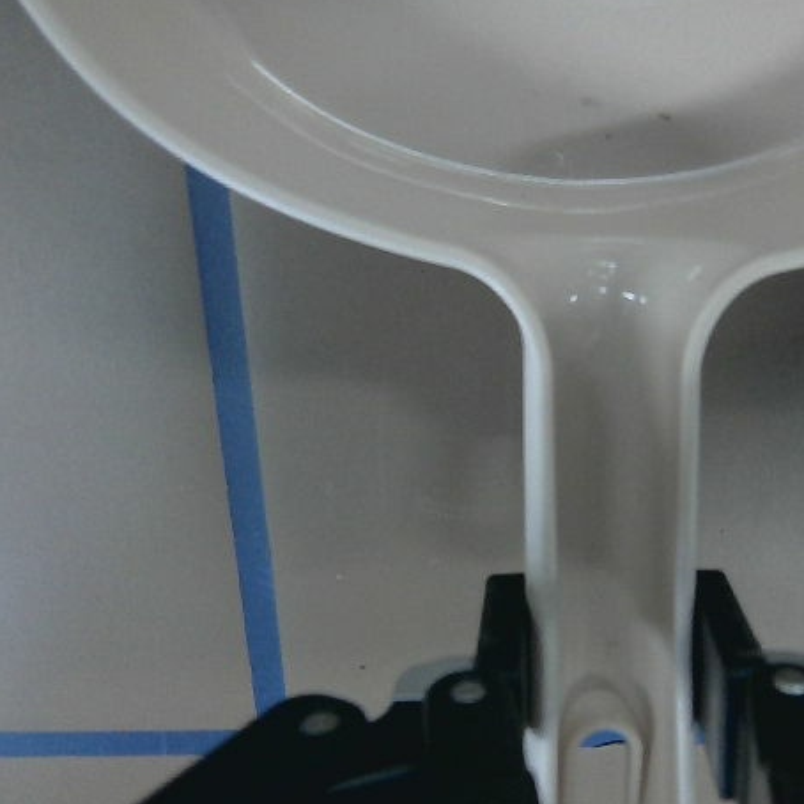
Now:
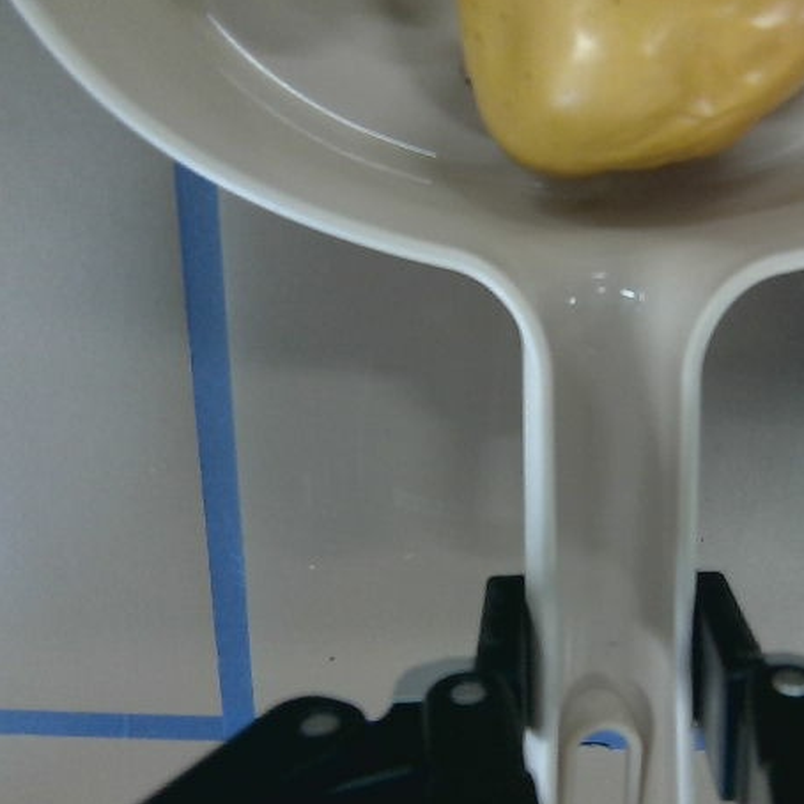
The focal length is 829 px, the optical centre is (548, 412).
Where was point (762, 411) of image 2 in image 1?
[773, 400]
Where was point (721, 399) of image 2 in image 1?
[732, 390]
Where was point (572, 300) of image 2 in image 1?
[573, 297]
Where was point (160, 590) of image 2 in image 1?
[192, 606]
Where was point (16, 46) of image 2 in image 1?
[34, 84]
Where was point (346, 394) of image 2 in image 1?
[364, 403]
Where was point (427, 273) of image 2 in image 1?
[437, 281]
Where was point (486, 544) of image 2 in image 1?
[509, 547]
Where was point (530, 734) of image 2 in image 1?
moved
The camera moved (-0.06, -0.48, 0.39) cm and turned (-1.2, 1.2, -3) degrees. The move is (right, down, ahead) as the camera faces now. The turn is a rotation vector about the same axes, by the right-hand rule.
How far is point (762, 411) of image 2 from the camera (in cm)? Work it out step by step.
Match in image 1: (773, 400)
Lens distortion: small
Without the rotation = (773, 400) rotated by (1.2, -1.2, 3) degrees = (755, 394)
Parallax in y = 394 - 411 = -17 px
Pixels from centre = 394 - 412 = -18 px
Depth = (focal length × move down - pixels from centre × move ahead) / parallax = (829 × (-0.48) - (-18) × 0.39) / (-17) = (-397.92 - (-7.02)) / (-17) = -390.9 / (-17) = 23.0 cm
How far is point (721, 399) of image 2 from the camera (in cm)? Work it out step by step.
Match in image 1: (732, 390)
Lens distortion: small
Without the rotation = (732, 390) rotated by (1.2, -1.2, 3) degrees = (715, 382)
Parallax in y = 382 - 399 = -17 px
Pixels from centre = 382 - 412 = -30 px
Depth = (focal length × move down - pixels from centre × move ahead) / parallax = (829 × (-0.48) - (-30) × 0.39) / (-17) = (-397.92 - (-11.7)) / (-17) = -386.22 / (-17) = 22.7 cm
